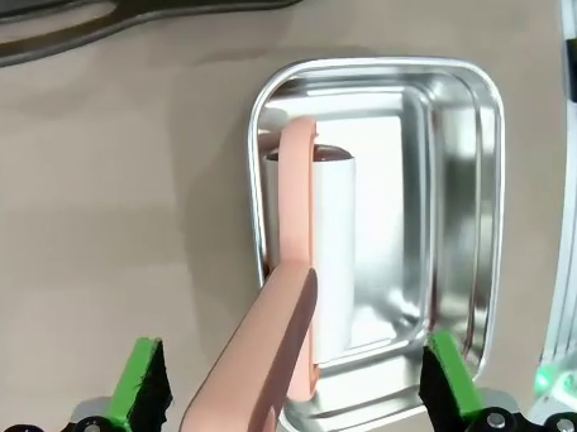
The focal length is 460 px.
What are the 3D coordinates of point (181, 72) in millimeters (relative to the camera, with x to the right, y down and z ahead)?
(-52, -70, 214)

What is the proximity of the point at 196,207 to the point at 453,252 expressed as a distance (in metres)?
0.147

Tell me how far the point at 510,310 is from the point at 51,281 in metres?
0.309

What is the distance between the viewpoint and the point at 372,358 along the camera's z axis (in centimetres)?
27.2

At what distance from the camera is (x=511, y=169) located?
0.284 m

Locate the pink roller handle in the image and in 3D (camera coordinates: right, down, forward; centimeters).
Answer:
(260,403), at (-0.8, 5.0, 11.5)

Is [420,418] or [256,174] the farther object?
[420,418]

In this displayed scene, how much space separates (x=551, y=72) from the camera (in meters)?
0.278

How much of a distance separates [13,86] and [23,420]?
7.58 inches

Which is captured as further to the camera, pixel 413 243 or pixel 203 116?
pixel 413 243

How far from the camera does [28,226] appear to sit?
20.8 centimetres

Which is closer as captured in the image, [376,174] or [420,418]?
[376,174]

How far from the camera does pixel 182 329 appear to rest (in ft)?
0.800

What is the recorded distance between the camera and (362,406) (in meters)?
0.235

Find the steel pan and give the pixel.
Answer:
(491,162)

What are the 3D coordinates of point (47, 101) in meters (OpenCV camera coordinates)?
(-0.117, -0.056, 0.198)

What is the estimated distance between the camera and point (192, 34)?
21.1 centimetres

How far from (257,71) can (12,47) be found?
119 millimetres

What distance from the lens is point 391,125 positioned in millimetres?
250
